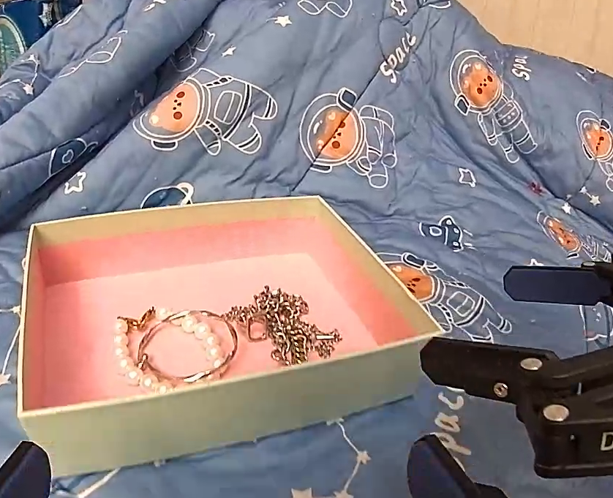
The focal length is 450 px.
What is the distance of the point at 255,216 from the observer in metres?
0.310

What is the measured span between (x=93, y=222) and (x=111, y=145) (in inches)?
4.32

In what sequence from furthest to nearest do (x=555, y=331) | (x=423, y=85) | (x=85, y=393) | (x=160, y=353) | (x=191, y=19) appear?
1. (x=423, y=85)
2. (x=191, y=19)
3. (x=555, y=331)
4. (x=160, y=353)
5. (x=85, y=393)

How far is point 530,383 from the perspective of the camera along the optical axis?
119 mm

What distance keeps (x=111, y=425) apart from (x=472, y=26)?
1.732ft

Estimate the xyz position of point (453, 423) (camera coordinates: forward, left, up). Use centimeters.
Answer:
(22.8, -8.5, -9.4)

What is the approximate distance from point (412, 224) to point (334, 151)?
99mm

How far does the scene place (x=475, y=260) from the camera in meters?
0.384

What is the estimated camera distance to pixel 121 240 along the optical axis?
272 mm

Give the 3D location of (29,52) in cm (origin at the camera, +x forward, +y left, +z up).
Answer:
(37.2, 27.4, 22.0)

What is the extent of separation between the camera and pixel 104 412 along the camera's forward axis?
0.481 feet

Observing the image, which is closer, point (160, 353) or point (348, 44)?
point (160, 353)

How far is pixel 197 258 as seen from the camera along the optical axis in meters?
0.307

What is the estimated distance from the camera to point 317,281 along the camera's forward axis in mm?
319

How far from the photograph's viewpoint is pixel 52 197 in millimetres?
319

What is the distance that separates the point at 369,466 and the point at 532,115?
0.462m

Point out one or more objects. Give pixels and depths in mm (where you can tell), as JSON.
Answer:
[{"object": "pale green box", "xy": [217, 428], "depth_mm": 180}, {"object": "gold ring", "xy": [173, 348]}, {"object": "silver chain", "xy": [290, 325]}, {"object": "astronaut-bear quilt", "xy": [304, 129], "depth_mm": 392}]

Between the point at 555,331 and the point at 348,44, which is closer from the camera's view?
the point at 555,331
